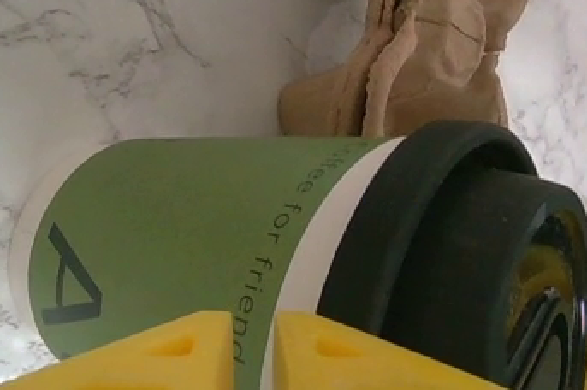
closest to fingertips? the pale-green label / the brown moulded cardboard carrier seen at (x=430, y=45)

the pale-green label

